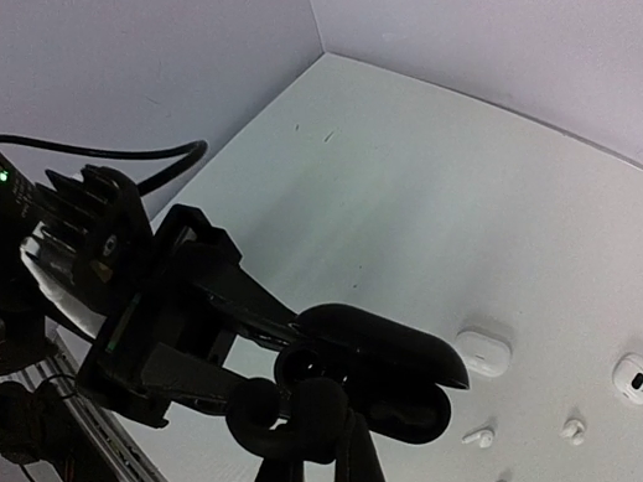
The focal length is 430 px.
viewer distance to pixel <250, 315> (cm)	17.2
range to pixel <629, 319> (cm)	40.7
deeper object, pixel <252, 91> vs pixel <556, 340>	pixel <252, 91>
